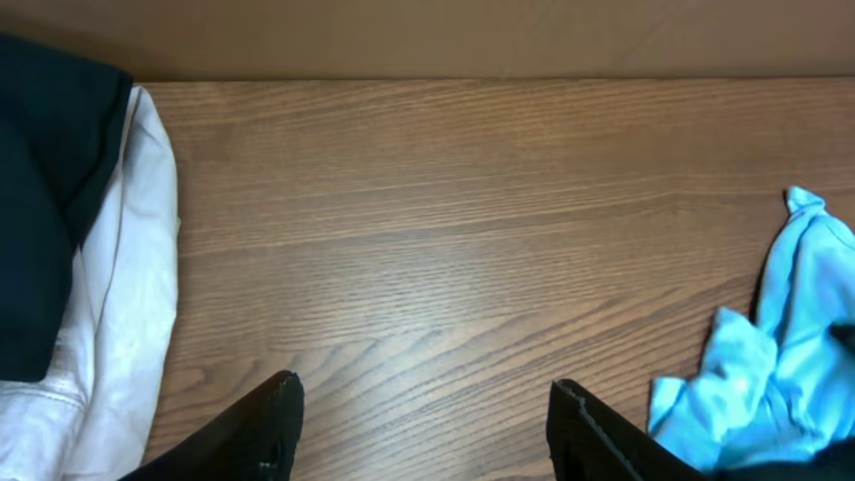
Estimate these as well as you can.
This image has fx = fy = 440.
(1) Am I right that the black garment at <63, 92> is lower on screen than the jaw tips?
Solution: No.
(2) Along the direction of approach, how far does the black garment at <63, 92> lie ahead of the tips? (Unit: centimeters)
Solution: Looks like 17.4 centimeters.
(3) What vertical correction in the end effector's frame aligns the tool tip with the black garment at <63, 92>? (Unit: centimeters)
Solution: It's 4.2 centimeters up.
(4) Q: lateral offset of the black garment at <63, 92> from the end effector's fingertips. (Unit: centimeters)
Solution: 19.8 centimeters left, roughly.
